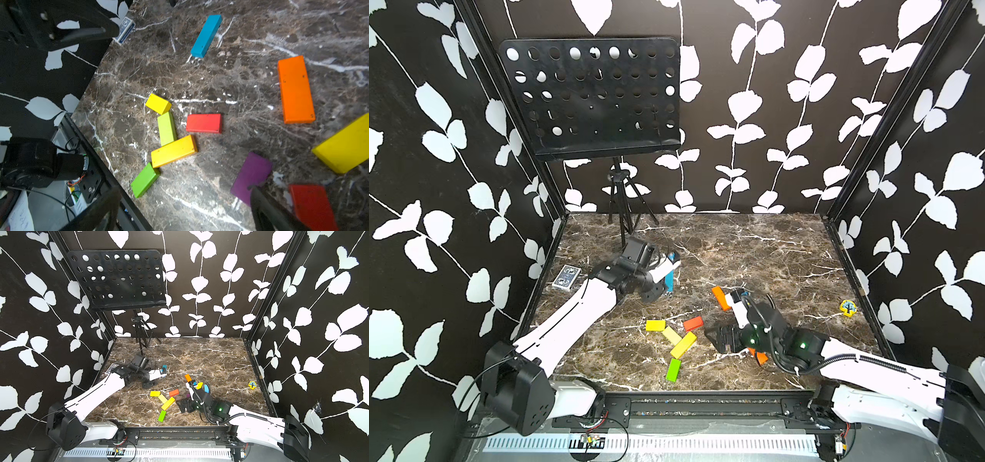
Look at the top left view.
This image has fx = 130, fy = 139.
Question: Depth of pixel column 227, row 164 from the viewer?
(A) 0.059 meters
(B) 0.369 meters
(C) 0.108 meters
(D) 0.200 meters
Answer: D

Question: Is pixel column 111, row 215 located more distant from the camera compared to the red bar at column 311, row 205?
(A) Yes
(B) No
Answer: B

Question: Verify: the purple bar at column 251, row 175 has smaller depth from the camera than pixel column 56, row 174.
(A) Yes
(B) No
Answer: A

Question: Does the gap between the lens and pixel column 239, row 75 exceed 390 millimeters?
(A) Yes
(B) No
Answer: B

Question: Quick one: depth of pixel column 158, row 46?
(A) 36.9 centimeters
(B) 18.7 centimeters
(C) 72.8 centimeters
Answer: A

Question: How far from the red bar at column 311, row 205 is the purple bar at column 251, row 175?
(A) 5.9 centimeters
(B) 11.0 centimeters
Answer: A

